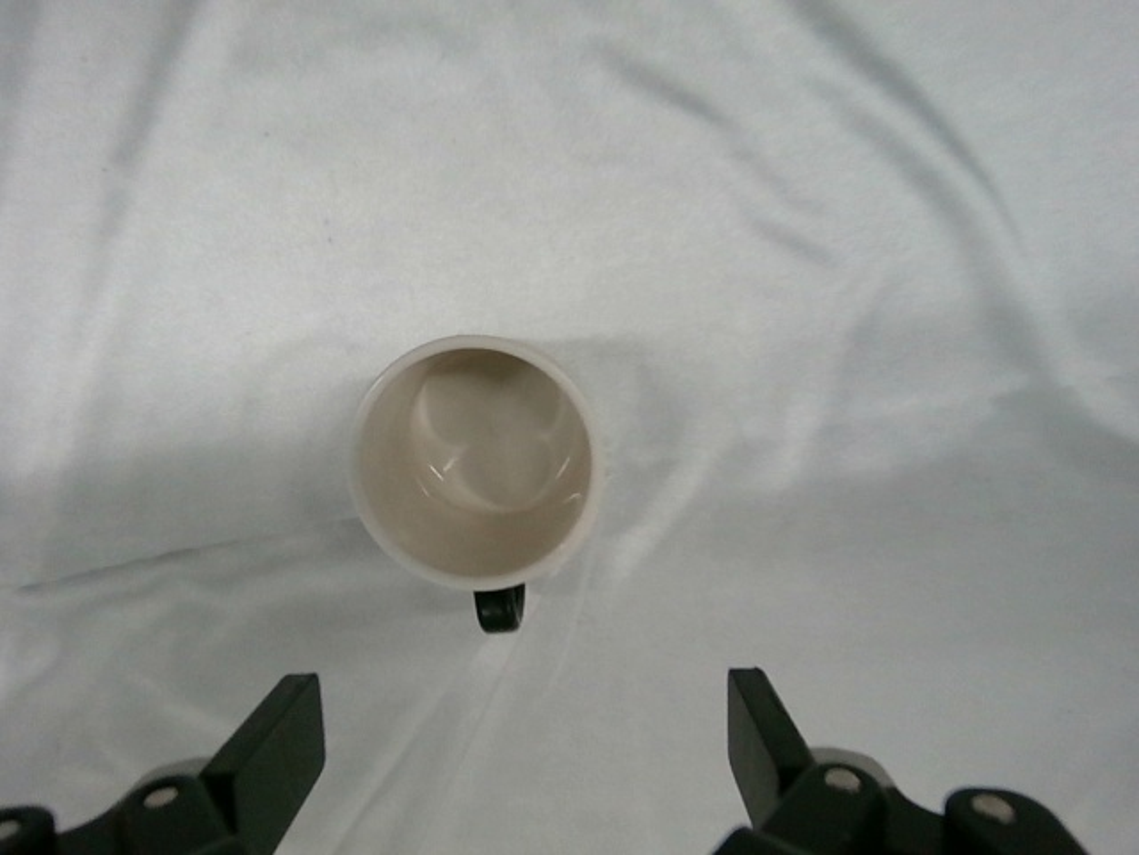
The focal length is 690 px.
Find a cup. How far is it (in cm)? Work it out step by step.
Location: (476, 455)
Edges: (401, 561), (556, 364)
Size in the image = sqrt((556 - 401)^2 + (561 - 364)^2) = 251 px
Real size ≈ 11.3 cm
Distance = focal length * real size / size in the image = 690 * 11.3 / 251 = 31.1 cm
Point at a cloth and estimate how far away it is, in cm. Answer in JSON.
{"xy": [815, 239], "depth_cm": 31.3}
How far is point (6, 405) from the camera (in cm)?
32.0
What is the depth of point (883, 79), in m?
0.302
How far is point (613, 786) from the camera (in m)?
0.354
